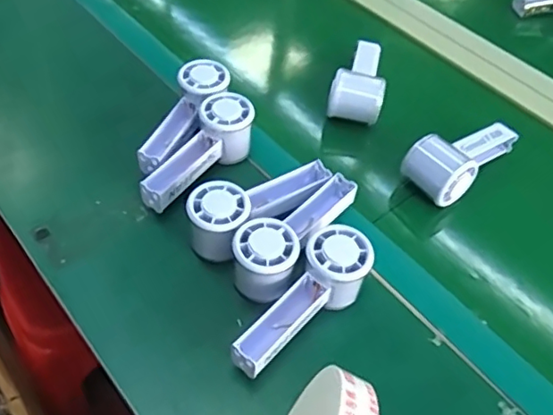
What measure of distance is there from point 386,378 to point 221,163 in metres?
0.28

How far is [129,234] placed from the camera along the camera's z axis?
1.912ft

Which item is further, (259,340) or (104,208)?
(104,208)

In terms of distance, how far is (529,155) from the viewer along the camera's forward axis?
0.99 metres

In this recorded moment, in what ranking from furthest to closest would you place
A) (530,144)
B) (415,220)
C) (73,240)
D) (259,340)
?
(530,144) → (415,220) → (73,240) → (259,340)

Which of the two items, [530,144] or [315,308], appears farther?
[530,144]

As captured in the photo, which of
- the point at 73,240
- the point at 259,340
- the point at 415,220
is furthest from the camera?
the point at 415,220

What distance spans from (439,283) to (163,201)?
283 millimetres

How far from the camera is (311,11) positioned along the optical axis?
1562 millimetres

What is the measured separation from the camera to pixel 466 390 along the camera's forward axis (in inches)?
19.47

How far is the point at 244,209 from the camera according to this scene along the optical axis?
525 mm

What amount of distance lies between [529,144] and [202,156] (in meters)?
0.64

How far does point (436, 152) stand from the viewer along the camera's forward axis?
607 mm

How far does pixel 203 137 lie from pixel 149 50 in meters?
0.37

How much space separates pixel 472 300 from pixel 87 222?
385 millimetres

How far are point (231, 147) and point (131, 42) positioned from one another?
388 millimetres

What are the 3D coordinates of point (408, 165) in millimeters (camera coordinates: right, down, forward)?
(141, -44, 617)

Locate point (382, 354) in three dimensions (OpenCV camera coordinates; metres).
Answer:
(0.094, 0.130, 0.511)

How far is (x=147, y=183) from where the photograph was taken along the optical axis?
563 mm

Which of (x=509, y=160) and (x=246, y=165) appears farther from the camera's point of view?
(x=509, y=160)

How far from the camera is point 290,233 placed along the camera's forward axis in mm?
513

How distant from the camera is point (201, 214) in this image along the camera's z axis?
51.9 centimetres

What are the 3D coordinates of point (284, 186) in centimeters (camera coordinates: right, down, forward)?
(0.8, -2.1, 58.1)
